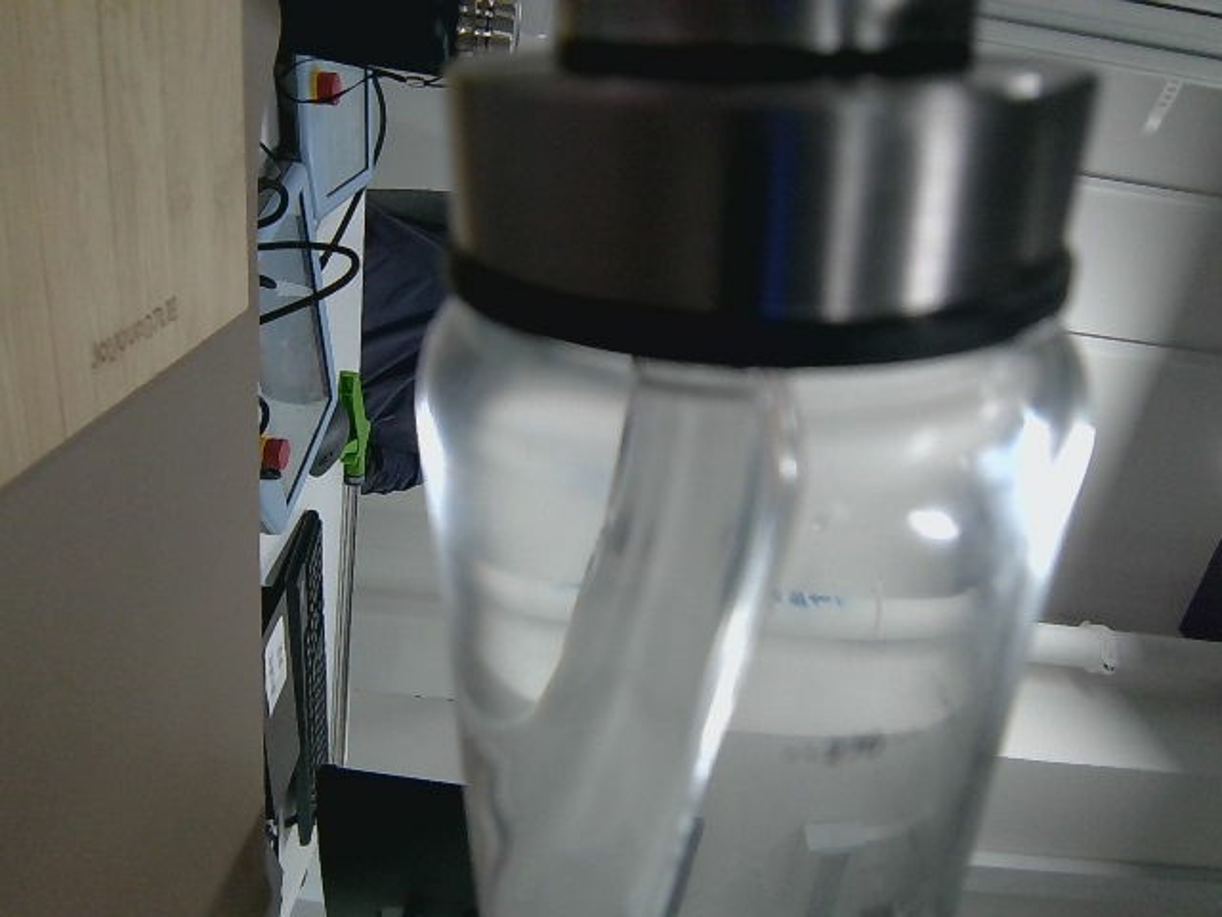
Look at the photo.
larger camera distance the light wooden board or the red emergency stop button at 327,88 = the red emergency stop button
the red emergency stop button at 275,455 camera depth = 0.76 m
